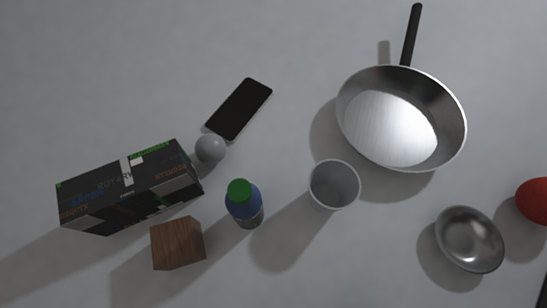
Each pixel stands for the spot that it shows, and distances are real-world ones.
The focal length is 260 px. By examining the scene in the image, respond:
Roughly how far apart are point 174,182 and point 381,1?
69.6 cm

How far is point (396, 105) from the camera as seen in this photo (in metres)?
0.537

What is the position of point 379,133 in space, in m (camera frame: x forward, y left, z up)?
(0.508, -0.210, 0.041)

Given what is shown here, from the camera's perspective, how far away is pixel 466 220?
43.3 centimetres

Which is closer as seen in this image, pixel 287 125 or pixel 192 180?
pixel 192 180

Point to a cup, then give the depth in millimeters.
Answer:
(333,186), 458 millimeters

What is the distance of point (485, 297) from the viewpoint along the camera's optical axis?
0.391m

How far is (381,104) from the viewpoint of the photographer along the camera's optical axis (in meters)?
0.538

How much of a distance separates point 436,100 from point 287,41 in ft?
1.164

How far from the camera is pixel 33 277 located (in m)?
0.402

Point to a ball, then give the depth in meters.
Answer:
(210,148), 0.438 meters

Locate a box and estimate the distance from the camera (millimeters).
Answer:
[128, 190], 355 millimeters

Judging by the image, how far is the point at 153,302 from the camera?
38.8cm

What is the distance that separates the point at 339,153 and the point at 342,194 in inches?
3.48

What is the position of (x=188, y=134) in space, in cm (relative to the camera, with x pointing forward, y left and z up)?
(51.2, 17.0, 4.0)

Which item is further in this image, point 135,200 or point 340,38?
point 340,38

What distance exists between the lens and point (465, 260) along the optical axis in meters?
0.409

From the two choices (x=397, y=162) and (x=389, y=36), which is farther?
(x=389, y=36)

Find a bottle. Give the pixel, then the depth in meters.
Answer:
[245,203], 0.324 meters

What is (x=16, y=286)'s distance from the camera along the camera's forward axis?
39.7cm

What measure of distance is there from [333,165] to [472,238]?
26.4cm
